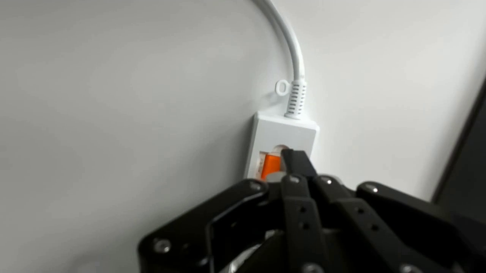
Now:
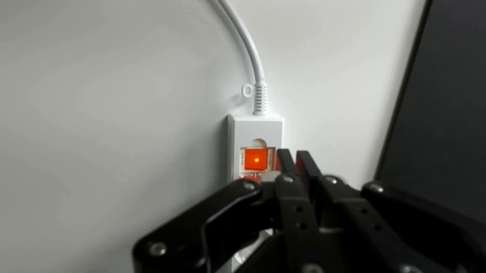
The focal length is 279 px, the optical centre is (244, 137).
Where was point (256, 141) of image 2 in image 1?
[280, 147]
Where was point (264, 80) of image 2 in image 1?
[303, 78]
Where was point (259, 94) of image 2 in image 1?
[295, 94]
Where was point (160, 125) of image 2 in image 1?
[182, 117]
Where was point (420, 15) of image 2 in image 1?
out of view
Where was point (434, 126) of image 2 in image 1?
out of view
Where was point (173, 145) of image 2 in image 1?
[193, 141]
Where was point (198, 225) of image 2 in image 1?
on the gripper
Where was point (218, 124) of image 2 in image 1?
[244, 125]
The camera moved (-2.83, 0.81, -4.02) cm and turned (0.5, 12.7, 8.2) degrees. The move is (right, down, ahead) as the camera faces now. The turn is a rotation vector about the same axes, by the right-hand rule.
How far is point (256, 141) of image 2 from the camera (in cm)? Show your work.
Same point in image 1: (280, 147)
Lens distortion: small
Without the rotation = (280, 147) rotated by (-0.5, -12.7, -8.2) degrees = (219, 149)
Parallax in x = 219 - 256 = -37 px
Pixels from centre = 219 - 244 = -25 px
Depth = (focal length × move right - pixels from centre × move ahead) / parallax = (279 × (-2.83) - (-25) × (-4.02)) / (-37) = (-789.57 - 100.5) / (-37) = -890.07 / (-37) = 24.1 cm
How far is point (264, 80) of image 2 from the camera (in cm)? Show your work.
Same point in image 1: (303, 78)
Lens distortion: small
Without the rotation = (303, 78) rotated by (-0.5, -12.7, -8.2) degrees = (232, 78)
Parallax in x = 232 - 264 = -32 px
Pixels from centre = 232 - 244 = -12 px
Depth = (focal length × move right - pixels from centre × move ahead) / parallax = (279 × (-2.83) - (-12) × (-4.02)) / (-32) = (-789.57 - 48.24) / (-32) = -837.81 / (-32) = 26.2 cm
